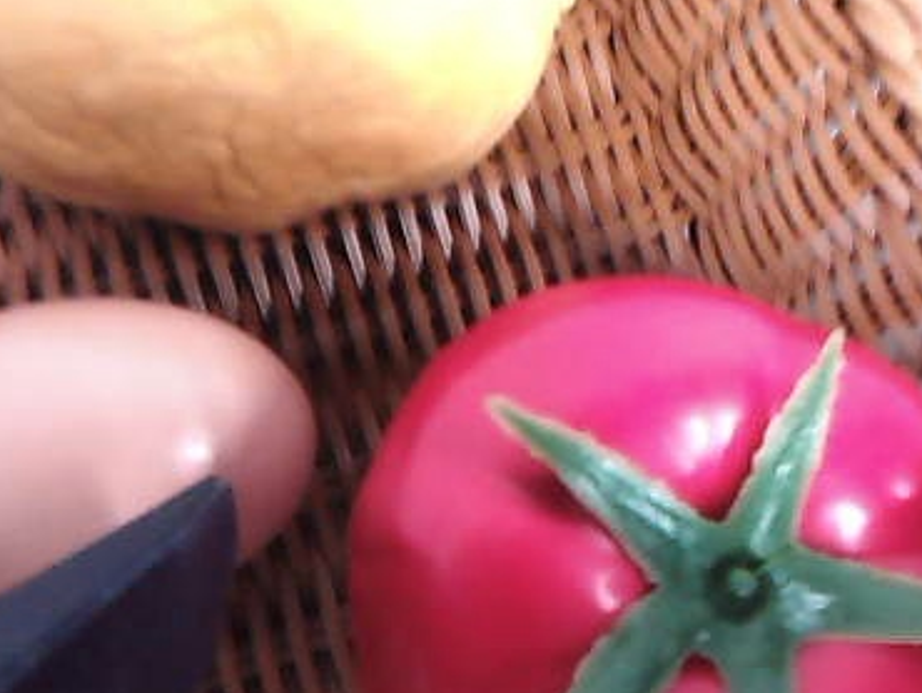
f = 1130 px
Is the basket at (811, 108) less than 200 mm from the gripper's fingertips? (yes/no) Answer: Yes.
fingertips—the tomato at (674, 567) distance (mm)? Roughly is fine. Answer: Estimated at 8 mm.
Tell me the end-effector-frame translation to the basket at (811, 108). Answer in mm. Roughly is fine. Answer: The gripper should go 28 mm right, 26 mm up and 72 mm forward.
